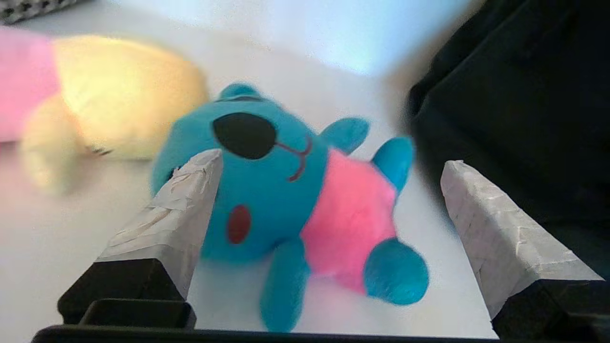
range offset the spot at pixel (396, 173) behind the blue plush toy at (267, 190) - 4.9 cm.
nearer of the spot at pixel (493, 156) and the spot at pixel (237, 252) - The spot at pixel (237, 252).
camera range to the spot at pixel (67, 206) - 19.0 cm.
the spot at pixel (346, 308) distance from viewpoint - 19.7 cm.
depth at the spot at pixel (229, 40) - 43.7 cm.
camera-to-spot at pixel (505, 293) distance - 8.3 cm.
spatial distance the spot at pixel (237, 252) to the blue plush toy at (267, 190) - 3.9 cm.
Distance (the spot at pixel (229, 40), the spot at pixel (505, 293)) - 44.9 cm.
